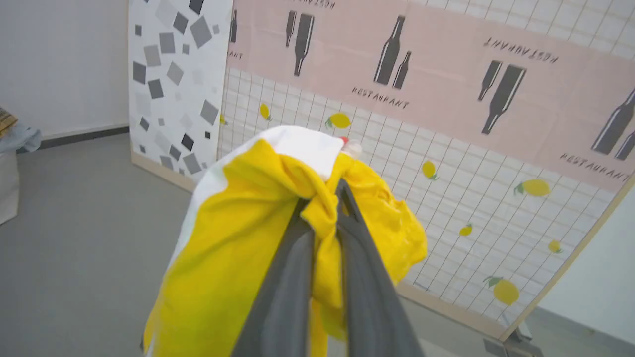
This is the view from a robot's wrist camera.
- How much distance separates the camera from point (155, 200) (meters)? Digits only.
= 1.099
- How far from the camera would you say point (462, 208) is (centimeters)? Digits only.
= 73.7
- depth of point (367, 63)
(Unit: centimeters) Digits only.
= 70.6
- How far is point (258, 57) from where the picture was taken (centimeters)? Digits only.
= 82.2
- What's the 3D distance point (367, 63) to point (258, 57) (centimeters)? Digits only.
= 37.2
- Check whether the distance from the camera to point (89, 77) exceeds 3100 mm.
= no
